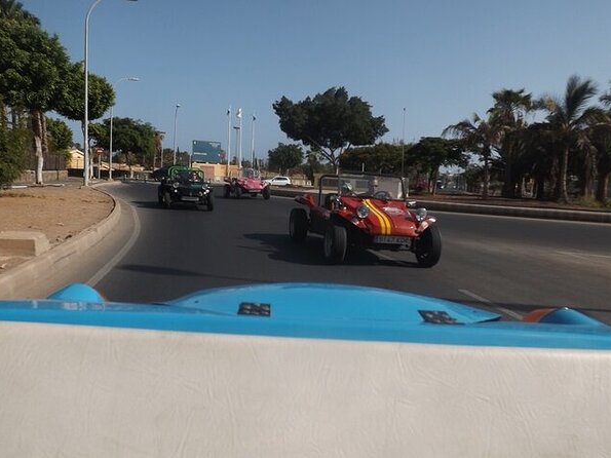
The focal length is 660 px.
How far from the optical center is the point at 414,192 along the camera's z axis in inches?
2416

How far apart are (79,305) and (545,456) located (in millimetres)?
1716

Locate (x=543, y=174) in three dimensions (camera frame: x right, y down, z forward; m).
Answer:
(19.53, -4.51, 54.19)

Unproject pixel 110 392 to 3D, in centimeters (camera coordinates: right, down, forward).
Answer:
(-62, 52, 209)

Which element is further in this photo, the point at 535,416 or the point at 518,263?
the point at 518,263

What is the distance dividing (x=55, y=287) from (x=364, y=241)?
5300 mm

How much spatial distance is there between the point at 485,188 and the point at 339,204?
135 ft

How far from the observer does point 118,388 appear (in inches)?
82.2

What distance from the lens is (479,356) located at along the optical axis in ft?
6.98

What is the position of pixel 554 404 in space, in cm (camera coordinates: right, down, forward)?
(80, 56, 212)

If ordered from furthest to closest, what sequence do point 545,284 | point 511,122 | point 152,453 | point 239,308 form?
point 511,122
point 545,284
point 239,308
point 152,453

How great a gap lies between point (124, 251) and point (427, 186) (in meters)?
57.9

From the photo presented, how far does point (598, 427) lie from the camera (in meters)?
2.12

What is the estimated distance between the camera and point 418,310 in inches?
133

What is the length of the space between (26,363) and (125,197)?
3227cm

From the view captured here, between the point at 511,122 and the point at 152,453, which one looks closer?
the point at 152,453

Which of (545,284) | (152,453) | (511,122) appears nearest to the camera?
(152,453)

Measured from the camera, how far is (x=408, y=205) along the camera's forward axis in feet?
41.5

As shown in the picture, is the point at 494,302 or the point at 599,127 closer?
the point at 494,302

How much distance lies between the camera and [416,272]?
11260 millimetres

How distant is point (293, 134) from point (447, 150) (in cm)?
1840

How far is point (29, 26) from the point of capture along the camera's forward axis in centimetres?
3449

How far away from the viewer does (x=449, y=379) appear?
2119 mm
